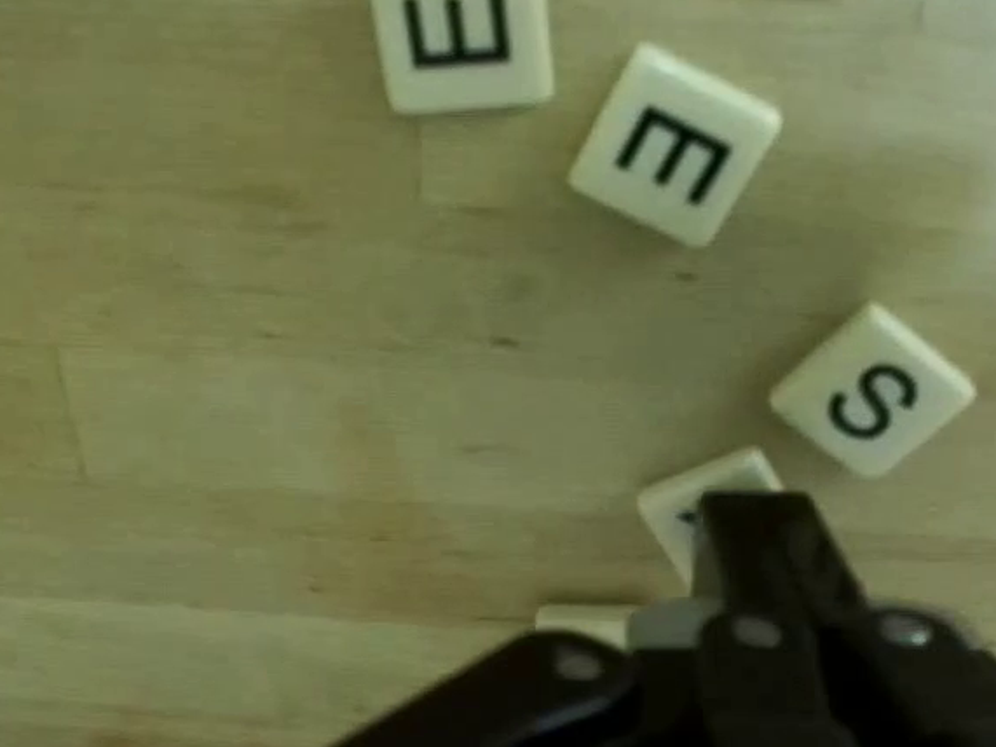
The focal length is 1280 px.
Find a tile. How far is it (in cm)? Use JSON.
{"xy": [682, 140], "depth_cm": 14.6}
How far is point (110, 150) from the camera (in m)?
0.157
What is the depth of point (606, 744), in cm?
11.8
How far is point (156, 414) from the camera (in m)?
0.180
